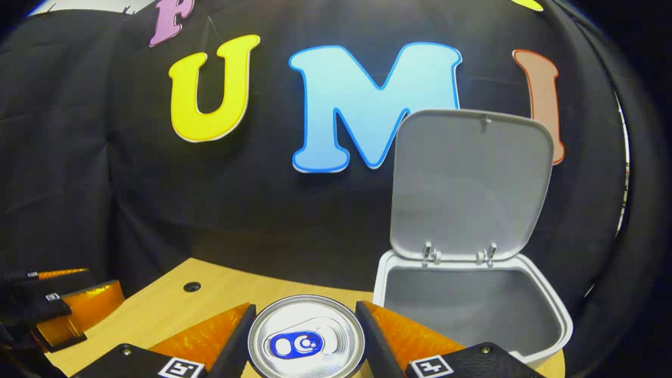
### Please compute the straight-line distance between the spot at [243, 235] and the spot at [175, 240]. Report lengths in mm. Write numbers in words.
two hundred eighty-five millimetres

### Please compute the straight-line distance between the spot at [279, 48] and the spot at [427, 67]. Report lengths in mm. Write numbers in words.
three hundred twelve millimetres

### Please compute the straight-line distance between the spot at [294, 317] and the spot at [262, 124]. Report lengths in mm. Write numbers in words.
four hundred sixty-four millimetres

